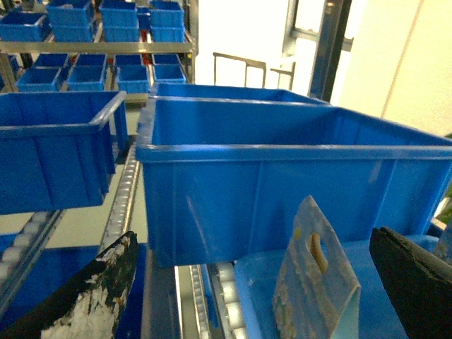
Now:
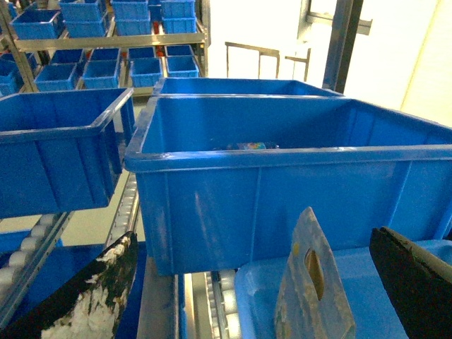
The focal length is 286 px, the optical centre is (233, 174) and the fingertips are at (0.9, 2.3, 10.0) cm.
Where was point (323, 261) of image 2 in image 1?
[325, 240]
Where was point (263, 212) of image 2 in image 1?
[263, 205]
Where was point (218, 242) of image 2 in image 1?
[218, 235]
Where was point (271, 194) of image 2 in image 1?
[270, 188]
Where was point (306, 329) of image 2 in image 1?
[310, 304]
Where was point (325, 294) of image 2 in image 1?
[328, 268]
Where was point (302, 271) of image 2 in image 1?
[304, 253]
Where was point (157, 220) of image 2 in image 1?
[162, 211]
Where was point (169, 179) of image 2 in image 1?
[176, 169]
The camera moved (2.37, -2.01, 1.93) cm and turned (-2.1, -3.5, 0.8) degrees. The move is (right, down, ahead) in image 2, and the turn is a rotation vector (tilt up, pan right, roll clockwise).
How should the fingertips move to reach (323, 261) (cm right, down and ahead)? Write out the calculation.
Match in image 1: (325, 240)
Lens distortion: small
Without the rotation = (325, 240) rotated by (2.1, 3.5, -0.8) degrees = (345, 229)
Disparity in y = 229 - 261 = -32 px
Pixels from centre = 229 - 174 = 55 px
Depth = (focal length * move down - pixels from centre * move ahead) / disparity = (286 * (-2.01) - 55 * 1.93) / (-32) = (-574.86 - 106.15) / (-32) = -681.01 / (-32) = 21.3 cm
Right of the camera = (x - centre x) * depth / focal length = (323 - 233) * 21.3 / 286 = 6.7 cm
Down from the camera = (y - centre y) * depth / focal length = (261 - 174) * 21.3 / 286 = 6.5 cm
From the fingertips = (right, down, depth) - fingertips = (6.7, 6.5, 21.3) - (0.9, 2.3, 10.0) = (5.8, 4.2, 11.3) cm
If I closed now, would that point be between the fingertips? no
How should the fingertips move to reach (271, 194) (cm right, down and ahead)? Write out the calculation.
Match in image 1: (270, 188)
Lens distortion: small
Without the rotation = (270, 188) rotated by (2.1, 3.5, -0.8) degrees = (288, 177)
Disparity in x = 288 - 271 = 17 px
Pixels from centre = 288 - 233 = 55 px
Depth = (focal length * move right - pixels from centre * move ahead) / disparity = (286 * 2.37 - 55 * 1.93) / 17 = (677.82 - 106.15) / 17 = 571.67 / 17 = 33.6 cm
Right of the camera = (x - centre x) * depth / focal length = (271 - 233) * 33.6 / 286 = 4.5 cm
Down from the camera = (y - centre y) * depth / focal length = (194 - 174) * 33.6 / 286 = 2.3 cm
From the fingertips = (right, down, depth) - fingertips = (4.5, 2.3, 33.6) - (0.9, 2.3, 10.0) = (3.6, 0.0, 23.6) cm
If I closed now, would that point be between the fingertips? no
